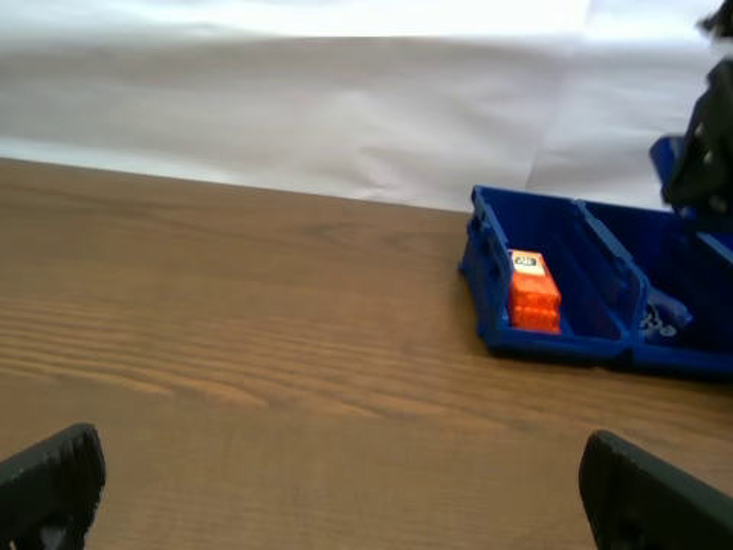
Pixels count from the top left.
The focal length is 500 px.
<question>Give a pixel on any tray, and its distance along the optical axis in cm. It may not be in the frame, in which case answer 'N/A'.</question>
<answer>(x=542, y=344), 38 cm</answer>
<question>Find the distance between the point at (x=107, y=228) and the point at (x=600, y=28). No need to be exact.</question>
<answer>54 cm.</answer>
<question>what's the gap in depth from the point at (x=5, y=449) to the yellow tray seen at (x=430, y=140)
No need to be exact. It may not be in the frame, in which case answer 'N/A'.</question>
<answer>N/A</answer>
<question>depth from camera for the point at (x=269, y=474)
No need to be exact.</question>
<answer>28 cm.</answer>
<question>Point to an orange pack, then give the depth in cm. It may not be in the frame, in which case answer 'N/A'.</question>
<answer>(x=535, y=291), 41 cm</answer>
